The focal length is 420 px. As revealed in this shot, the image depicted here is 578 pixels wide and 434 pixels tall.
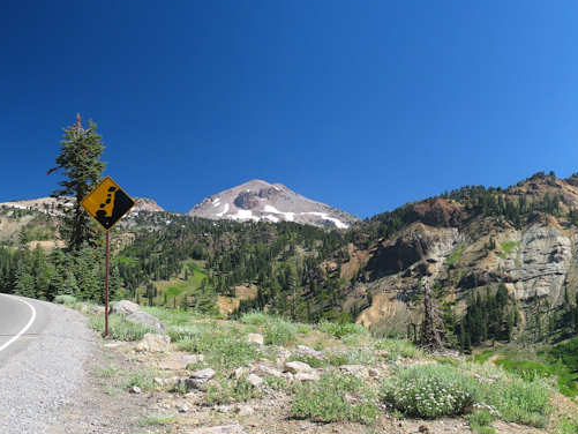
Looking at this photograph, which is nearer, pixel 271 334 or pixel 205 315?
pixel 271 334

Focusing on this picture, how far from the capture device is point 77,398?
6.67 m

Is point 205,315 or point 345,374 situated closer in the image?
point 345,374

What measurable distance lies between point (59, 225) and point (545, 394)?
35019 millimetres

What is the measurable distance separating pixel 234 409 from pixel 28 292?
52.5 meters

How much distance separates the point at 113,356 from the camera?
404 inches

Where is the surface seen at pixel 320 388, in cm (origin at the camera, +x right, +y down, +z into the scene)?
(46, 277, 696)

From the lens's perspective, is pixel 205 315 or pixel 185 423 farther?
pixel 205 315

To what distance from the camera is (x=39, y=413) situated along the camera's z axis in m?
5.83

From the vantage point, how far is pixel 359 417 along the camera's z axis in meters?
5.83

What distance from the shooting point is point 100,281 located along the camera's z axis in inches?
1396

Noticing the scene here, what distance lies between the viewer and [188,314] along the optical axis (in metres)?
18.9

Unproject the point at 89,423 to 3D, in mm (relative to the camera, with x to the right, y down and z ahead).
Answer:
(-2815, 2881, 5656)

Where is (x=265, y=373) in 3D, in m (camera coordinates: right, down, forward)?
(-0.50, 3.05, 8.28)

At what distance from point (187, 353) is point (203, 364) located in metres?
1.81

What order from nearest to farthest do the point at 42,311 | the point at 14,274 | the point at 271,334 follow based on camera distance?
the point at 271,334 < the point at 42,311 < the point at 14,274

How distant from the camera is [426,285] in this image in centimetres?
2915

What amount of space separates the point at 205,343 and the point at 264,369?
127 inches

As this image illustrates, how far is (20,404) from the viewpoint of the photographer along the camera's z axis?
6.09m

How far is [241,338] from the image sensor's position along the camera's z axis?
11885 mm

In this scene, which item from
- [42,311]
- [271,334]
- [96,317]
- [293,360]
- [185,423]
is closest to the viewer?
[185,423]

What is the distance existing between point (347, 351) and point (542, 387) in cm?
463

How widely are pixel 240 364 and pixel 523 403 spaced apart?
5018 millimetres
